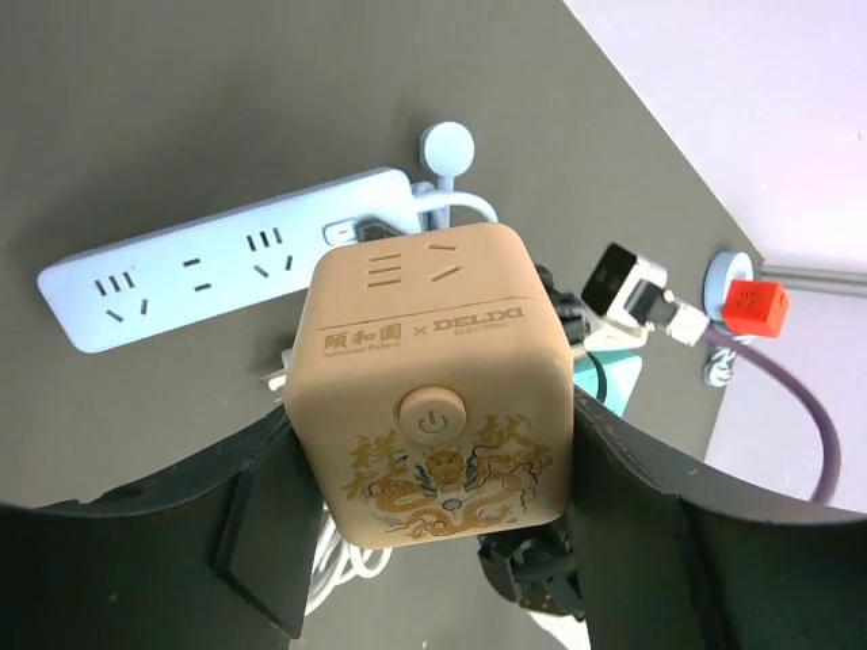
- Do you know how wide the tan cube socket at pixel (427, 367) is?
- Maybe 5.4 centimeters.
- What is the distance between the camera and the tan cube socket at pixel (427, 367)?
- Depth: 9.6 centimeters.
